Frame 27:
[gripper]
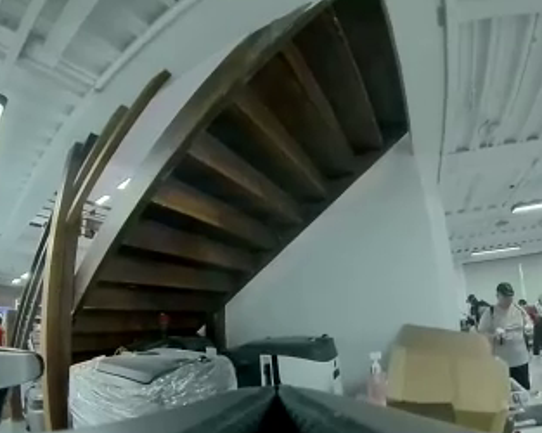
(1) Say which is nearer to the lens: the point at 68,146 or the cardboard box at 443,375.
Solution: The cardboard box at 443,375.
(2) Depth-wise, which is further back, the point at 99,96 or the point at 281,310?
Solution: The point at 281,310.
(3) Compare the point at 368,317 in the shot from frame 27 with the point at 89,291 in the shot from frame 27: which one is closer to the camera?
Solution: The point at 89,291 in the shot from frame 27.
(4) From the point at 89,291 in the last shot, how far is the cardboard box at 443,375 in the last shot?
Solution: 181cm.
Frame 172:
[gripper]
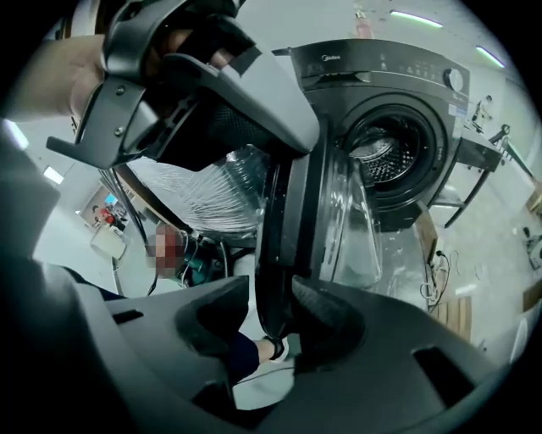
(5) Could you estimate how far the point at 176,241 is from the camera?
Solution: 61cm.
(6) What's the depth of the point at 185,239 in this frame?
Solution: 66cm.
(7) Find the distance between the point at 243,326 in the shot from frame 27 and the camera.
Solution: 208cm.
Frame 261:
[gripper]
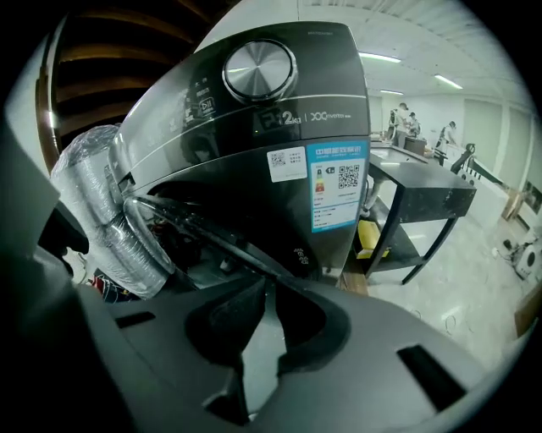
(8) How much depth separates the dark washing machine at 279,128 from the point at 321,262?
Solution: 11cm.
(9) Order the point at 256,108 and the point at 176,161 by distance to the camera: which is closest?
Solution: The point at 256,108.
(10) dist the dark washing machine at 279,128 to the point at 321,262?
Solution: 22cm.
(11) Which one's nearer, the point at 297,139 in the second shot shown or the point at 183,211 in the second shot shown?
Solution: The point at 297,139 in the second shot shown.
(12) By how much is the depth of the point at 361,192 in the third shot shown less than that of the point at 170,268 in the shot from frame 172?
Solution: 41cm.
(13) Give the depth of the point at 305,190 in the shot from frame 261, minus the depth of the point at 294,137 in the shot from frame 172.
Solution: 5cm.
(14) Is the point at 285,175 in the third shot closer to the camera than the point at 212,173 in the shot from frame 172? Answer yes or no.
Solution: Yes.
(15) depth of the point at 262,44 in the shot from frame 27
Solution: 93cm.
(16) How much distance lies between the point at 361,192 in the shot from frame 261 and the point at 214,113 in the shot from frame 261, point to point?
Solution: 19cm.
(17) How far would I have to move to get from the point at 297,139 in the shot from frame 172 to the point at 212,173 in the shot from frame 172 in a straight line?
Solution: 41cm.
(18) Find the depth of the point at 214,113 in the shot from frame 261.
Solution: 10cm.
